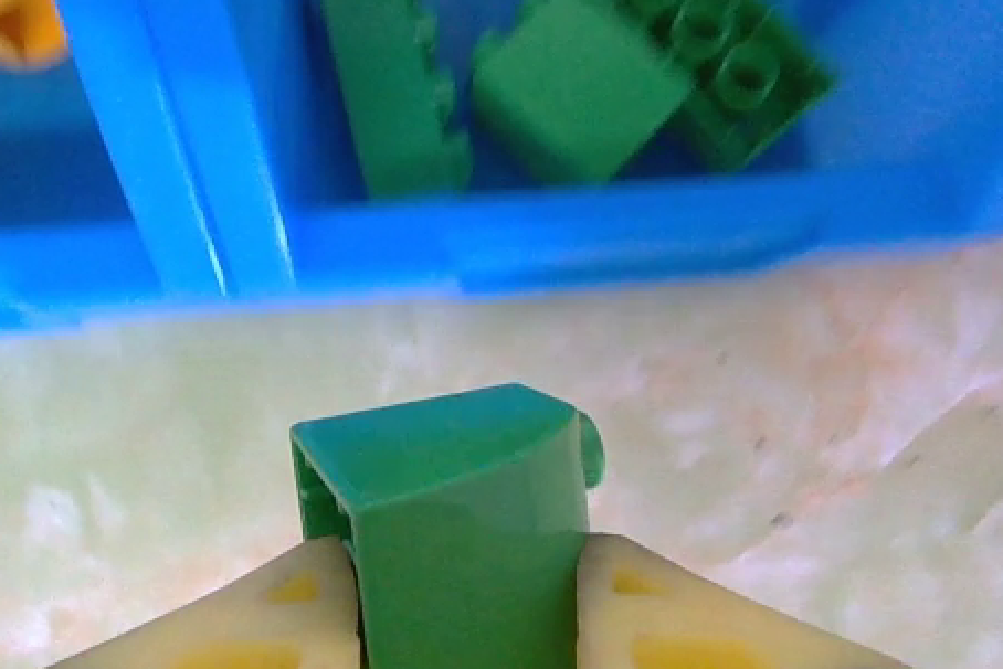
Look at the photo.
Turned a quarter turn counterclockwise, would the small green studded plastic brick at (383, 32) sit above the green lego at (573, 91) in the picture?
no
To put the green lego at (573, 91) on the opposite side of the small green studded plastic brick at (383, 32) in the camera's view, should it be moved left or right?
left
